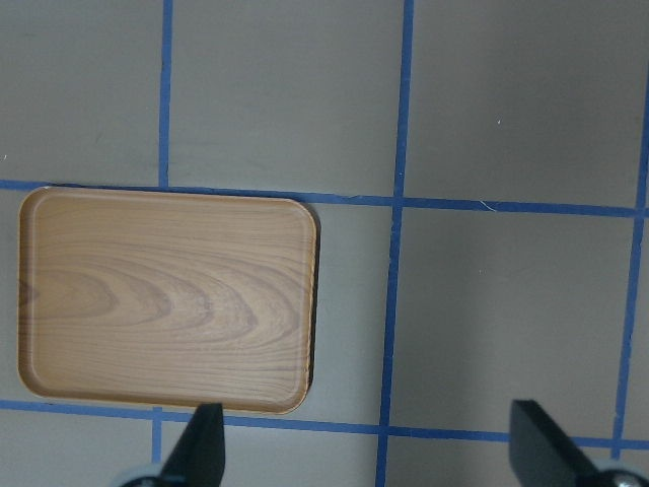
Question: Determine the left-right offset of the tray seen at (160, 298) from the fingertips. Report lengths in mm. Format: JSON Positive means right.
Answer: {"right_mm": -192}

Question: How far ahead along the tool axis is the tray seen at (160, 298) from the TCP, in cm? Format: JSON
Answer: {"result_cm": 33.5}

